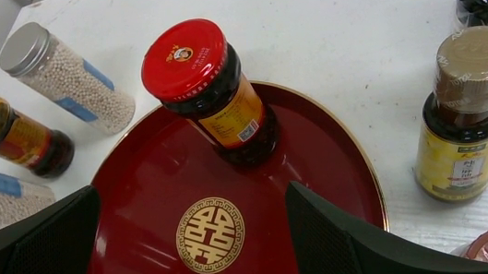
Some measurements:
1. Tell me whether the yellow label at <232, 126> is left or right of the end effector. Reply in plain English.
That's right.
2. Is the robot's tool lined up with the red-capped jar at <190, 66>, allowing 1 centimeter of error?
no
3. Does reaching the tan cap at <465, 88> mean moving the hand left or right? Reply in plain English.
Right, I think.
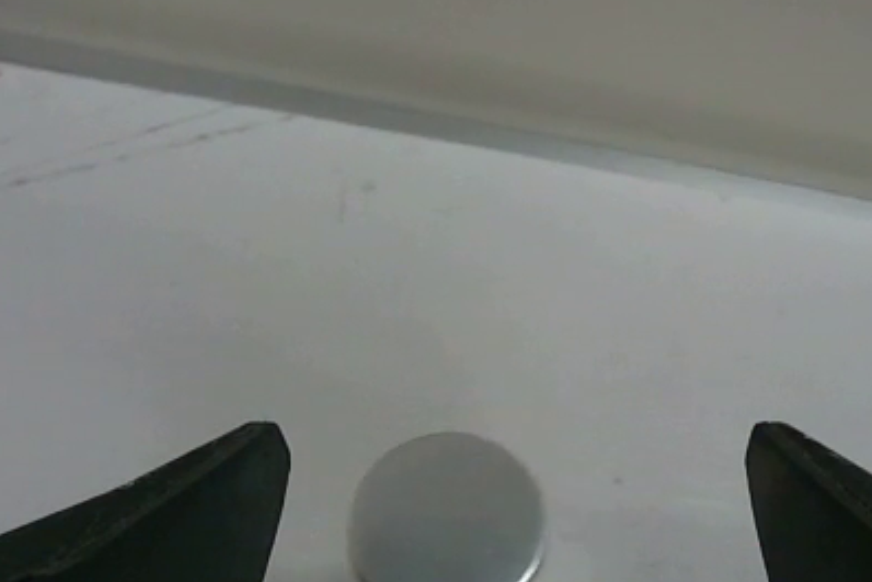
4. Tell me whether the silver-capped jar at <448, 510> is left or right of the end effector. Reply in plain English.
That's left.
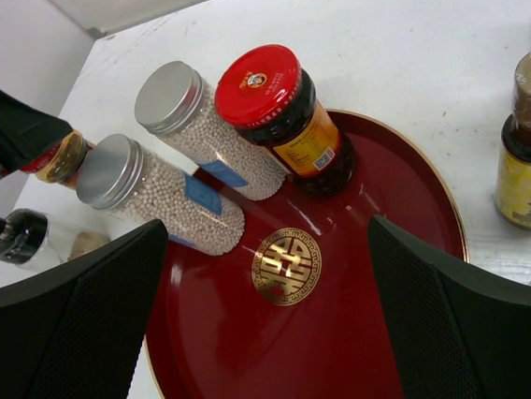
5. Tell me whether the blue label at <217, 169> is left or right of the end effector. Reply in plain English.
That's left.
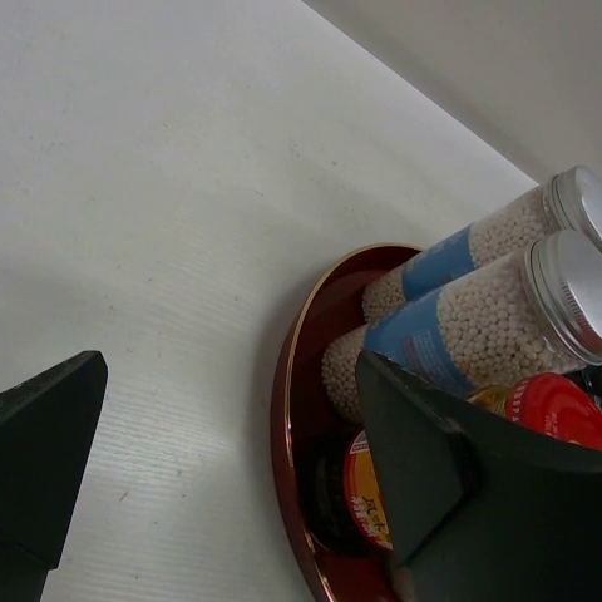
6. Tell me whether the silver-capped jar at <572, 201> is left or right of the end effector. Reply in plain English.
That's right.
